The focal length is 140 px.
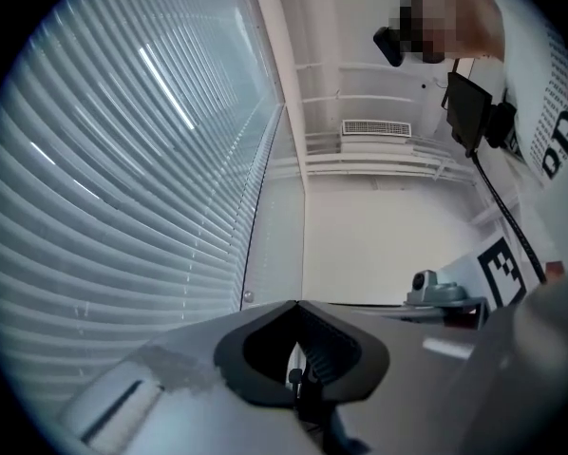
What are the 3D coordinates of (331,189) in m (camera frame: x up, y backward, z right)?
(0.535, -1.903, 0.669)

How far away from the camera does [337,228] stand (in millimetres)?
1641

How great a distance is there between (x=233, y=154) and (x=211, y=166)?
0.095 metres

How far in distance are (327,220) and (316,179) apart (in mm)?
716

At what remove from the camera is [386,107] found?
4.290 feet

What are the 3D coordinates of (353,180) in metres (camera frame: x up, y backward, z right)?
(0.693, -1.922, 1.028)

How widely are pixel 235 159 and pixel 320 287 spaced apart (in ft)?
4.621

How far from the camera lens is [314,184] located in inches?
77.89

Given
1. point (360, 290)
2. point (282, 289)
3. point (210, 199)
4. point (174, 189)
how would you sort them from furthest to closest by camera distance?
point (360, 290), point (282, 289), point (210, 199), point (174, 189)

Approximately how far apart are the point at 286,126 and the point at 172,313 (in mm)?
1096

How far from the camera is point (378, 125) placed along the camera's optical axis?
1.254 metres

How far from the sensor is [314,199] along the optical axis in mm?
1866

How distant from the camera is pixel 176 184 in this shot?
0.670 ft

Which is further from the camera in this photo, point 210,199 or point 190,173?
point 210,199

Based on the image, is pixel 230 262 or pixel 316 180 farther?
pixel 316 180

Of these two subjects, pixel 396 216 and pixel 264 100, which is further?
pixel 396 216

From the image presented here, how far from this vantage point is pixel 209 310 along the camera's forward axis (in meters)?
0.262

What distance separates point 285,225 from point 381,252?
1.268m

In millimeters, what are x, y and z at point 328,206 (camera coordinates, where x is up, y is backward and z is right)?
(272, -1791, 572)

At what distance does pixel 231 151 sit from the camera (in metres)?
0.343

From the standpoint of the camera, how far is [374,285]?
1.296 m

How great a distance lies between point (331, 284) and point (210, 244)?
1.390 meters

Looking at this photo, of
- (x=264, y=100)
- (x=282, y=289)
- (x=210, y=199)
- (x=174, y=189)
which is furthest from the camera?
(x=282, y=289)
